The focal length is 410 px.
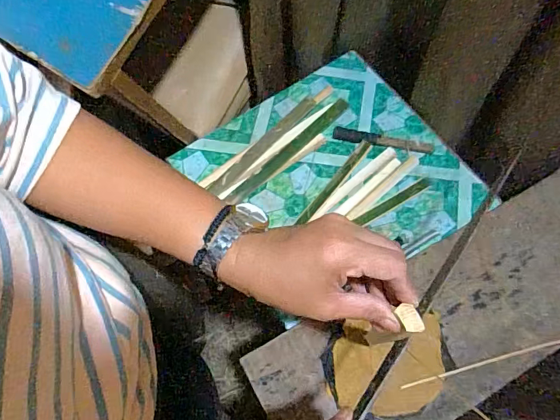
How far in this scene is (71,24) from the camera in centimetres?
51.6

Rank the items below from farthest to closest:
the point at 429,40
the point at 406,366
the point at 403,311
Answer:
1. the point at 429,40
2. the point at 406,366
3. the point at 403,311

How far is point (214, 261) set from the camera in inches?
11.68

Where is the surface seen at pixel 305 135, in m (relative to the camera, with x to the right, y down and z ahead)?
(0.044, -0.130, 0.713)

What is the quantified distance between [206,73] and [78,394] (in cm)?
61.1

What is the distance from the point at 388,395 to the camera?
548 millimetres

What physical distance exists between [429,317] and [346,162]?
0.28 metres

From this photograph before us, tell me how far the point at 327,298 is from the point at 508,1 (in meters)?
0.57

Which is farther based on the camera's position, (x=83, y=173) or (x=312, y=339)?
(x=312, y=339)

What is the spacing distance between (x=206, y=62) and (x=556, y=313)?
0.70 metres

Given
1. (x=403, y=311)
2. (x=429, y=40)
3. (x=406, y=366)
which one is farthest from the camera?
(x=429, y=40)

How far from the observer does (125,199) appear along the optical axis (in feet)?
1.01

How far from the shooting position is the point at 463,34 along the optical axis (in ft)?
2.16

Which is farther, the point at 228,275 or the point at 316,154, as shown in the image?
the point at 316,154

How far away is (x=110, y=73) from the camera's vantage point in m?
0.46

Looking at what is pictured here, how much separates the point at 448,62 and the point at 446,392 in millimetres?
521

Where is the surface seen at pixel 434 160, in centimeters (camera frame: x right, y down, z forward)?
(26.8, -8.7, 70.7)

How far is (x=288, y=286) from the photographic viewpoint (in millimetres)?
279

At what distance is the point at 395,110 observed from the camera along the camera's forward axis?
2.448 ft

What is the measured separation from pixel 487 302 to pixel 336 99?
1.353 feet

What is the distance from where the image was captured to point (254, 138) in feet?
2.38

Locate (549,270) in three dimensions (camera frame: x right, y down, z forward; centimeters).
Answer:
(41.7, 9.4, 63.1)

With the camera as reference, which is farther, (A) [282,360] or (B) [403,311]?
(A) [282,360]
